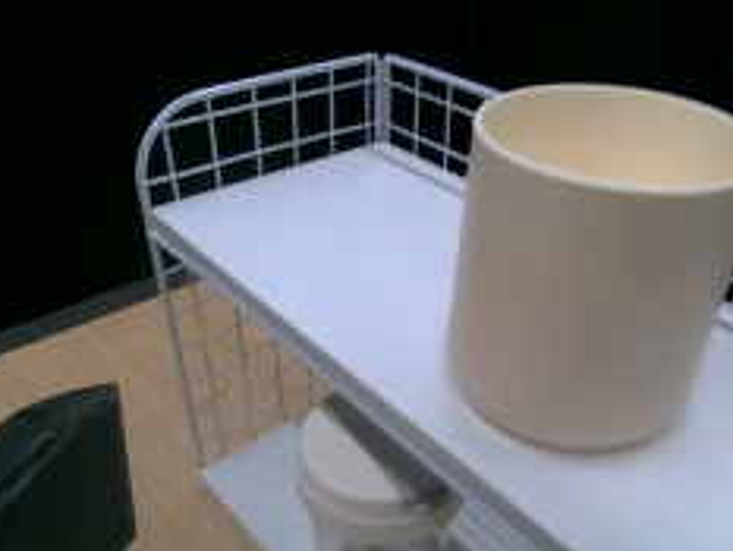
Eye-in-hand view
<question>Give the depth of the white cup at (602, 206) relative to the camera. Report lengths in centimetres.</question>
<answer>The depth is 16.4 centimetres.</answer>
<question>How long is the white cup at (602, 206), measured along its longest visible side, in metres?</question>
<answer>It's about 0.117 metres long.</answer>
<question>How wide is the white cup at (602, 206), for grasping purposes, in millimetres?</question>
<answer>Just about 73 millimetres.</answer>
